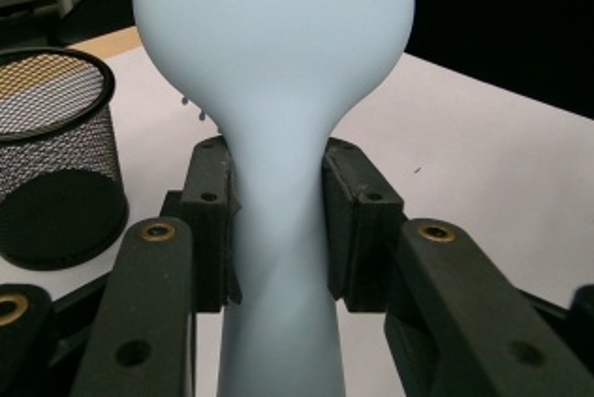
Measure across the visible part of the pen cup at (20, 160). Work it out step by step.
Actual size ≈ 12.2 cm
Edge pixels: (9, 52), (32, 267)
Size in the image = √((32 - 9)² + (267 - 52)²) = 216 px
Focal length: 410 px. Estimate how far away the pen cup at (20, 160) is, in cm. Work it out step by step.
Depth = focal length · actual size / size in the image = 410 · 12.2 / 216 = 23.2 cm
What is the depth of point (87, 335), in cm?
6.6
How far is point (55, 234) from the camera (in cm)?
22.3
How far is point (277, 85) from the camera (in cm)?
9.7
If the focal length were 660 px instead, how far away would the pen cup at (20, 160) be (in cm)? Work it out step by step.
Depth = focal length · actual size / size in the image = 660 · 12.2 / 216 = 37.3 cm
